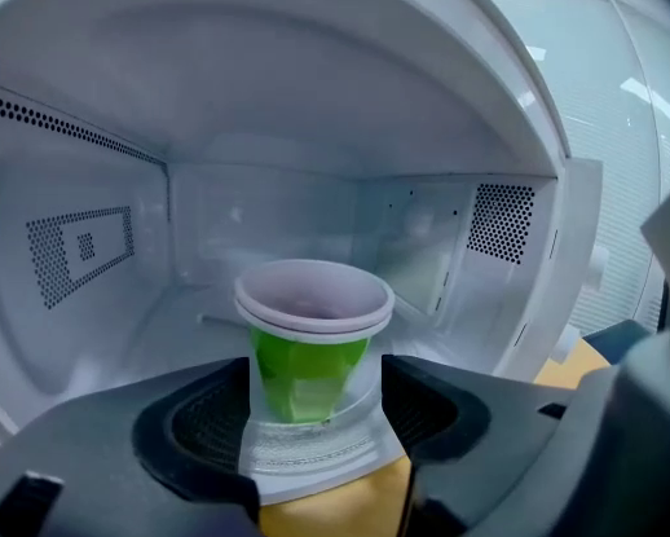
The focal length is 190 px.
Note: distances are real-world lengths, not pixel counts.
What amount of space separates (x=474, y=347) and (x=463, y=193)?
140 mm

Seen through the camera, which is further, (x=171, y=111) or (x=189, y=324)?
(x=189, y=324)

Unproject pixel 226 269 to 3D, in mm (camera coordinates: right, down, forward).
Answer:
(-174, 3, 287)

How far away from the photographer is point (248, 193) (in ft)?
0.854

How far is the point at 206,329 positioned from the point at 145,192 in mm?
185

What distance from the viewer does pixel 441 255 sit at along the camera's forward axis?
0.183 m

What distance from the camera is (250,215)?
27.4 centimetres

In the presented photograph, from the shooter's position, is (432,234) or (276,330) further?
(432,234)

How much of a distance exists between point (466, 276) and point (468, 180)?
3.40 inches

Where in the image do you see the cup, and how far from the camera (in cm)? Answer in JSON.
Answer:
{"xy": [314, 337], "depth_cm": 6.9}

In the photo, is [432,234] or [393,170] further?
[393,170]

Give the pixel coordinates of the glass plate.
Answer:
(318, 447)

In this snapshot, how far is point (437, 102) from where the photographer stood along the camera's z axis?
0.299 feet

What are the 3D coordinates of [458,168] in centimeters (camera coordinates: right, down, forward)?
(11.7, -9.2, 15.6)

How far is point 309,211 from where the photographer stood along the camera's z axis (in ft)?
1.000

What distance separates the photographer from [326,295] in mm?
113

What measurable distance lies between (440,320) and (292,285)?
15.9 cm

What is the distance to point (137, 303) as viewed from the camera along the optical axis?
16.0cm

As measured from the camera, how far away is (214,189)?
0.789 feet
